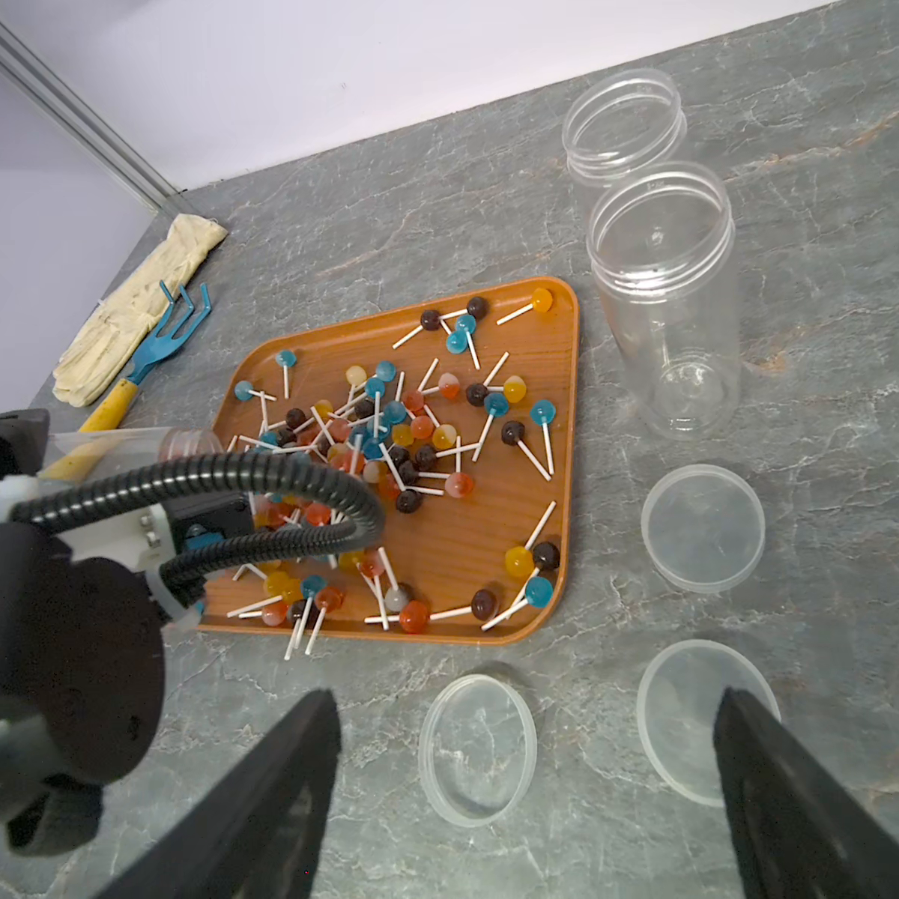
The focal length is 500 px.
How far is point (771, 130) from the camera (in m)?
0.346
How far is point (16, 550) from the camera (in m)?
0.120
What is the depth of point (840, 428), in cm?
24.2
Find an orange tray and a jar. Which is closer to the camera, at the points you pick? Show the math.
Orange tray: pixel (451, 541), depth ≈ 29.1 cm
Jar: pixel (661, 222), depth ≈ 18.9 cm
Comparison: 18.9 < 29.1
Closer to the camera: jar
